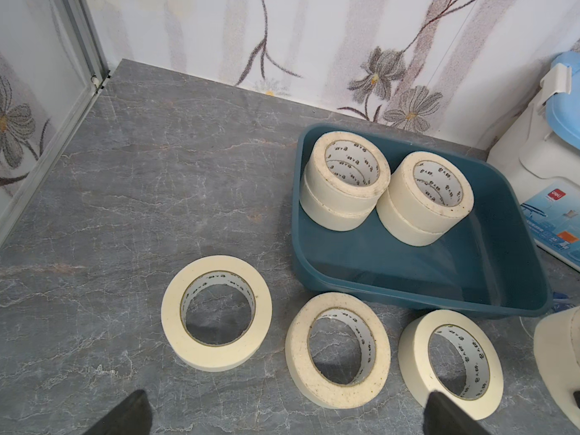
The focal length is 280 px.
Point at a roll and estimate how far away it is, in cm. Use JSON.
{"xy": [217, 270], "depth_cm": 32.2}
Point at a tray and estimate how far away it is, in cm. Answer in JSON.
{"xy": [477, 273], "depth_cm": 44.1}
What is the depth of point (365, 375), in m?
0.307
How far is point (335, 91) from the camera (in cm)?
54.5
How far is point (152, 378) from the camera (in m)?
0.292
